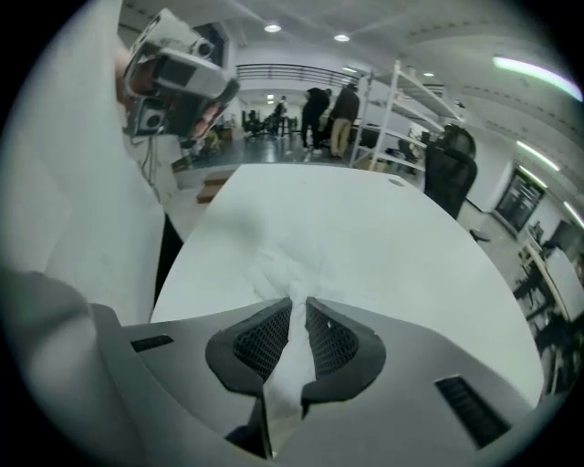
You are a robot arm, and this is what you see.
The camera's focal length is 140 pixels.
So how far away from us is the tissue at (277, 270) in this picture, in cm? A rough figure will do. Around 12 centimetres.
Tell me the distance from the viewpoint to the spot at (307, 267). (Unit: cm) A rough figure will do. Around 13 centimetres.
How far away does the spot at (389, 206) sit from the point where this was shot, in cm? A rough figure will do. Around 26 centimetres.
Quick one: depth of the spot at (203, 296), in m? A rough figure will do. Around 0.11 metres.
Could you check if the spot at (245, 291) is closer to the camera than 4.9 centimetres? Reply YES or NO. NO.
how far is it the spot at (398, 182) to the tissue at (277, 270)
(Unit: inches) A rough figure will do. Around 19 inches.
